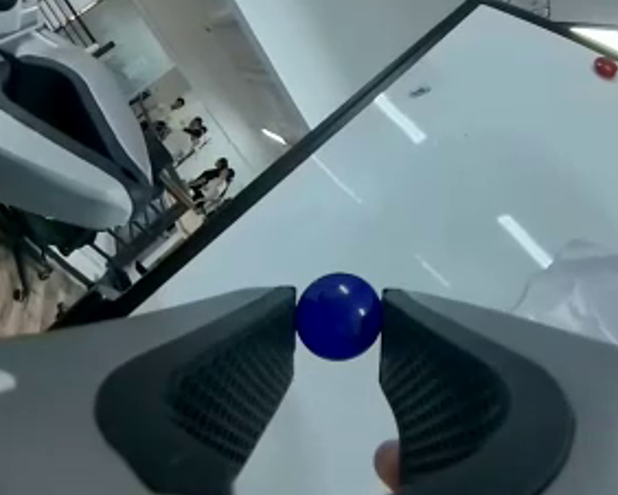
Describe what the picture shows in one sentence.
A two-fingered gripper holds a round blue object in front of a shiny white surface with a dark edge, with a small red object near the corner and people in the background.

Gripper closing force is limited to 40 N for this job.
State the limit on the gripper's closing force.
40 N

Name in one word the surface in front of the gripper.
Whiteboard

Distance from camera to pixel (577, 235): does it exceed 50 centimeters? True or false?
false

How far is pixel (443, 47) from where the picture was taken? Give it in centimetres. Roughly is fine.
31

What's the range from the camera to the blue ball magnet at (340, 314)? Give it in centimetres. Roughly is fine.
12

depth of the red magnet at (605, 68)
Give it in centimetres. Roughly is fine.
25

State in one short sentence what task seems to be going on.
A gripper is holding a small blue ball over a glossy white surface, seemingly to pick it up or place it.

